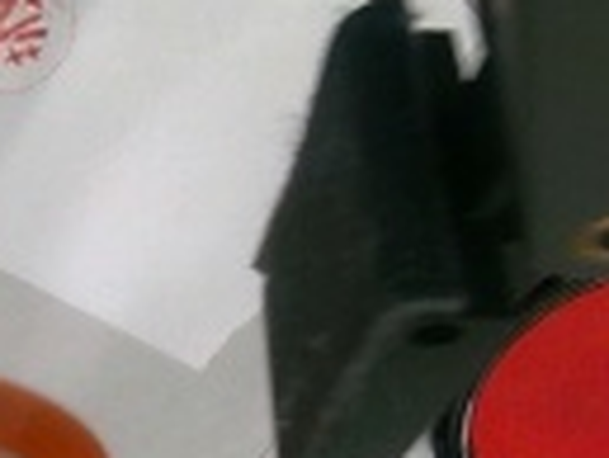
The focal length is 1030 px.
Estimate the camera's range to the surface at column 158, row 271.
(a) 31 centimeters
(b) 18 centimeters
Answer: (b)
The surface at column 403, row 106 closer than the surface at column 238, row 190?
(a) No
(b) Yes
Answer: (b)
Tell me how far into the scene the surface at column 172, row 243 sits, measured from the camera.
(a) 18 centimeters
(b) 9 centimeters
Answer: (a)
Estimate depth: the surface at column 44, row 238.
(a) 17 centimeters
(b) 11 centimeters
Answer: (a)
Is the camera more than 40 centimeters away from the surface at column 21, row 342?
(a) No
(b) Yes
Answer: (a)
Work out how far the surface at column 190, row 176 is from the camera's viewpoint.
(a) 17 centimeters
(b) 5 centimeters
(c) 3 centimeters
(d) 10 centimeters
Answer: (a)
